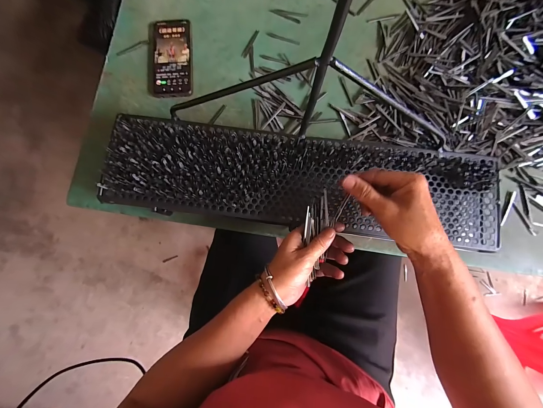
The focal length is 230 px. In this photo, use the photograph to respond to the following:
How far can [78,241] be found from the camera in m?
1.06

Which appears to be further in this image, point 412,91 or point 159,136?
point 412,91

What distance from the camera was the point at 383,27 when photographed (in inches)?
18.49

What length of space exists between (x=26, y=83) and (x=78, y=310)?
108.2 cm

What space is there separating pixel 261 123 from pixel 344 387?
1.424ft

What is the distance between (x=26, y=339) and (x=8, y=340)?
135 mm

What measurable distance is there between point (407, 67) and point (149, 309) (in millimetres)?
1188

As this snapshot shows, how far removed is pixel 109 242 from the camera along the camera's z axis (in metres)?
1.04

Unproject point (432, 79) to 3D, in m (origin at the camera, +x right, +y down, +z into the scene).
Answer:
(0.306, -0.235, 0.440)

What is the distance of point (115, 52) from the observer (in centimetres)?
46.1

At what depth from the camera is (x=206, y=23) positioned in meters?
0.47

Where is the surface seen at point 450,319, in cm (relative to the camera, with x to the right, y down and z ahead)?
(19.7, 12.6, 25.4)

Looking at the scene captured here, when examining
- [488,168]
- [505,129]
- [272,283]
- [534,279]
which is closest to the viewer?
[272,283]

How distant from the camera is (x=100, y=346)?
985 mm

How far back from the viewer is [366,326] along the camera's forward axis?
0.41 meters

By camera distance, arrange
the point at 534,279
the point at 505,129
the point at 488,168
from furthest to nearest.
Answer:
1. the point at 534,279
2. the point at 505,129
3. the point at 488,168

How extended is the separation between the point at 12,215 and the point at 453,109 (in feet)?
5.20

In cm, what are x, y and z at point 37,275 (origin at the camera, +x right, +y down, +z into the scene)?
(-103.4, 31.7, 102.5)

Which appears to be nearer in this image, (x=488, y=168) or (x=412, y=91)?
(x=488, y=168)

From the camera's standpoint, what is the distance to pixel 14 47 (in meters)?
1.10

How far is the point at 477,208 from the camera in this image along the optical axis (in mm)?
350

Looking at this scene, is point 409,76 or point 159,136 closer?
point 159,136

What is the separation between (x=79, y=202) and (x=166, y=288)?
2.263ft
